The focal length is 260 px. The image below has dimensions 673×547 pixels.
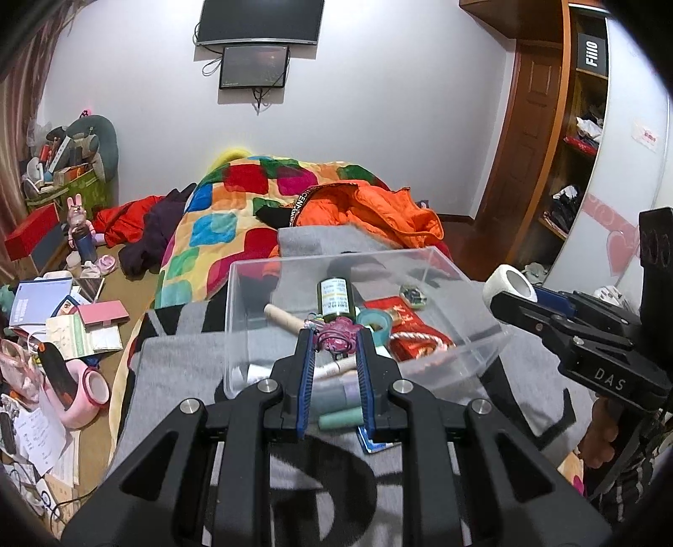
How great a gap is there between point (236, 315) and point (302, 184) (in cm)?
70.5

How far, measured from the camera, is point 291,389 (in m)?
0.080

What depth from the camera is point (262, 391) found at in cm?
7.6

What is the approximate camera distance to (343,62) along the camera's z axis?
1.283 m

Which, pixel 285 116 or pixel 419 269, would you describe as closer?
pixel 419 269

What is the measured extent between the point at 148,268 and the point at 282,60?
1348 millimetres

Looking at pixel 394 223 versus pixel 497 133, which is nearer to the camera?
pixel 394 223

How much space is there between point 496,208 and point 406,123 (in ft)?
3.772

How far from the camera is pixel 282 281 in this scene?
29.0 centimetres

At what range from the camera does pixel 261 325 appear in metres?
0.291

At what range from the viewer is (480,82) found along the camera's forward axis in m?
1.516

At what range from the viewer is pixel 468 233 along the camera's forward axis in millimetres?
2269

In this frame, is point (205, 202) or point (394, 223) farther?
point (205, 202)

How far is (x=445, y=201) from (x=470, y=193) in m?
0.334

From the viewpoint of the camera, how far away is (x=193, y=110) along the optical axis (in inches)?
47.41

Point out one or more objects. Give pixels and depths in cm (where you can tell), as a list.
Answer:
- open wardrobe [576,139]
- clear plastic bin [252,320]
- small pink ornament [335,339]: 12.7 cm
- twisted white cord [414,336]

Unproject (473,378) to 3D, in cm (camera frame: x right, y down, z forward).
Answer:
(15.6, 12.2, 24.7)

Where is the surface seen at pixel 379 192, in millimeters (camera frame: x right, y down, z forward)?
(107, -199, 624)
